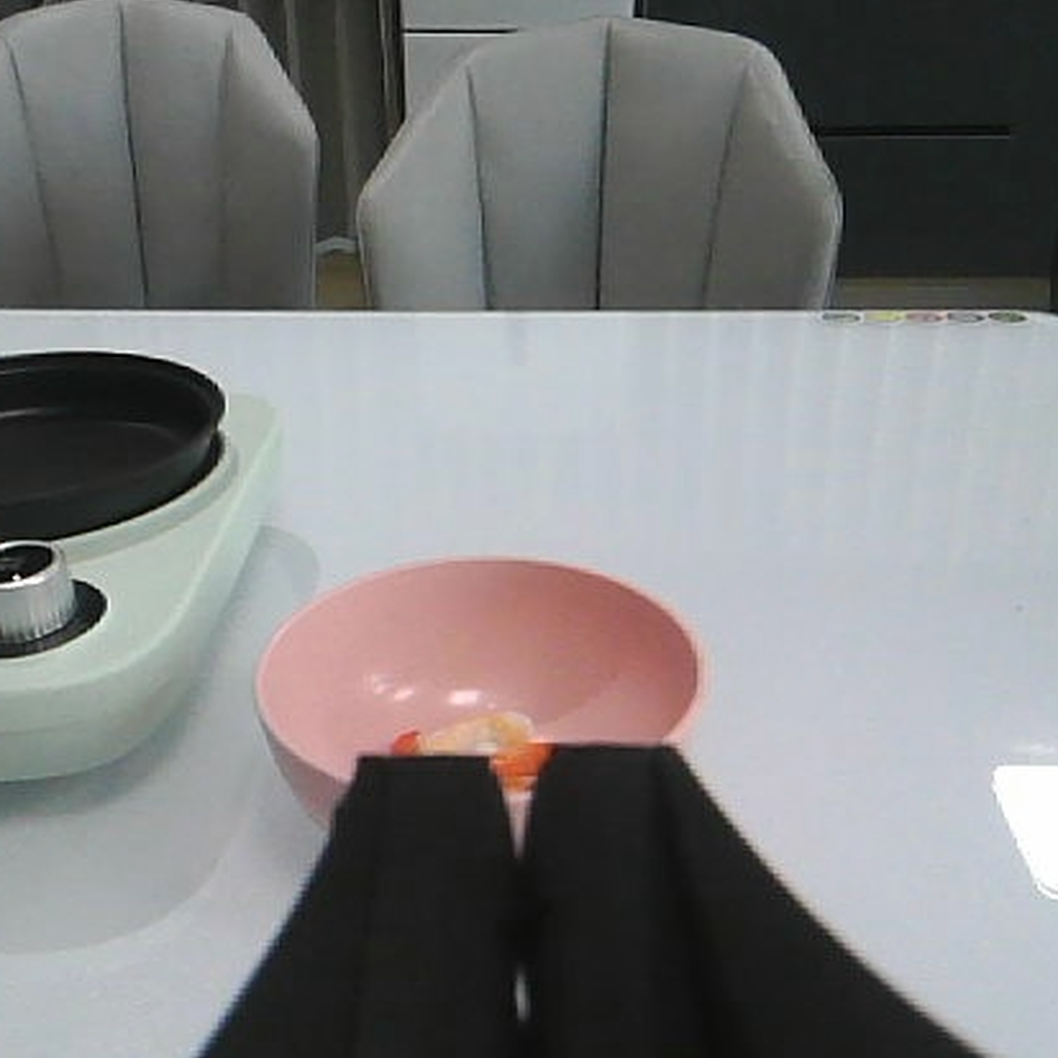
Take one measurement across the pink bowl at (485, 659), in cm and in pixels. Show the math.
Real size ≈ 13.0 cm
Opposite edges: (263, 715), (678, 621)
Size in pixels = sqrt((678 - 263)^2 + (715 - 621)^2) = 426 px
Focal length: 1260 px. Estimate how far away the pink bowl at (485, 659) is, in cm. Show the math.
Depth = focal length * real size / size in pixels = 1260 * 13.0 / 426 = 38.5 cm
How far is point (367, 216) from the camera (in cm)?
126.5
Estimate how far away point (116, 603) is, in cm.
40.5
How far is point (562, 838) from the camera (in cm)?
10.1
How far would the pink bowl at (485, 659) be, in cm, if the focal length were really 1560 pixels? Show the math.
Depth = focal length * real size / size in pixels = 1560 * 13.0 / 426 = 47.6 cm
